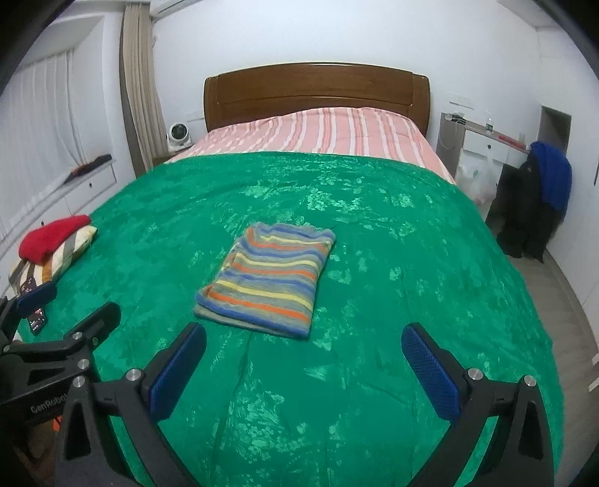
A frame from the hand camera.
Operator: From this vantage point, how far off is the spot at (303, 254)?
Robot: 0.447 meters
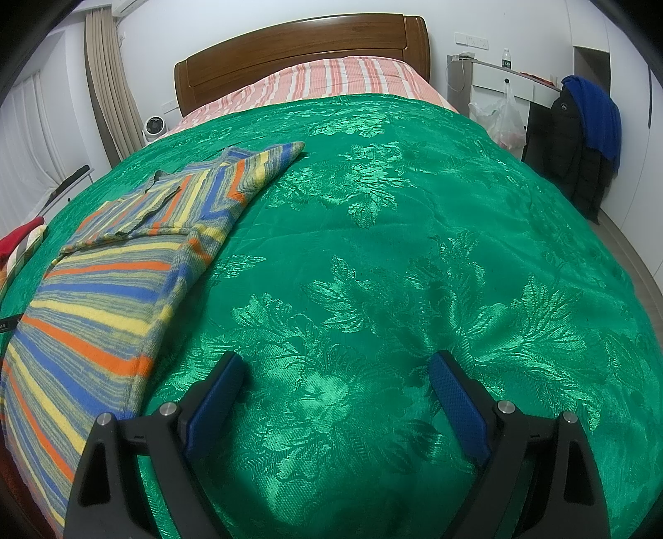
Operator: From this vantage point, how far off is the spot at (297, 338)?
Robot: 0.112 meters
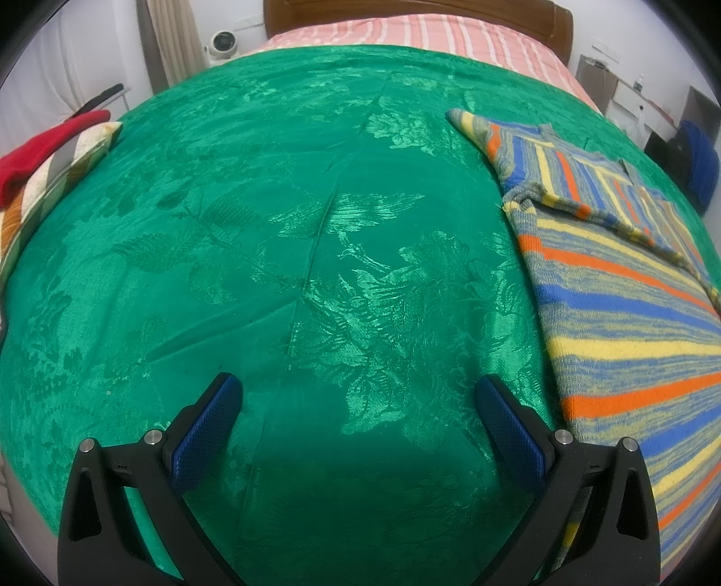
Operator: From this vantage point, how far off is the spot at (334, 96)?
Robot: 0.228 meters
